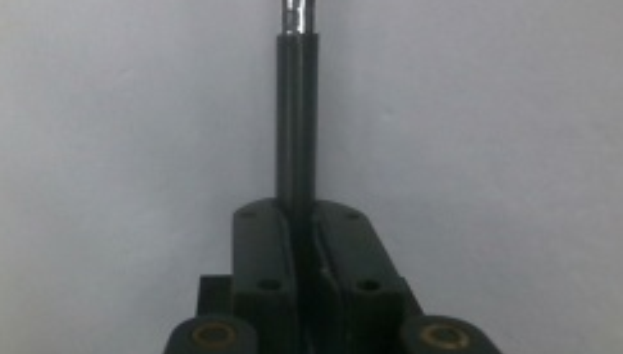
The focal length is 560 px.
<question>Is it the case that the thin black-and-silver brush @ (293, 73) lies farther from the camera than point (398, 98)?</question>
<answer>nope</answer>
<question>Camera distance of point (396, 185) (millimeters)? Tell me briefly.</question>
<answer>113 millimeters from the camera.</answer>
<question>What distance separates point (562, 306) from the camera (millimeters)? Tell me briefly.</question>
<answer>Maybe 114 millimeters.</answer>
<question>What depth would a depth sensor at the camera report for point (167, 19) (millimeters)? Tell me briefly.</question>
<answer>Point (167, 19) sits about 110 millimeters away.</answer>
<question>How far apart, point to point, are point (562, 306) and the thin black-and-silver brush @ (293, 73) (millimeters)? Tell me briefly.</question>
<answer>Roughly 71 millimeters.</answer>
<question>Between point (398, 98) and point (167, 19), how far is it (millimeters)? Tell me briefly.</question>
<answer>About 48 millimeters apart.</answer>
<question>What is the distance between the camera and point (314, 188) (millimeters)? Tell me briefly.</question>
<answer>Somewhere near 102 millimeters.</answer>
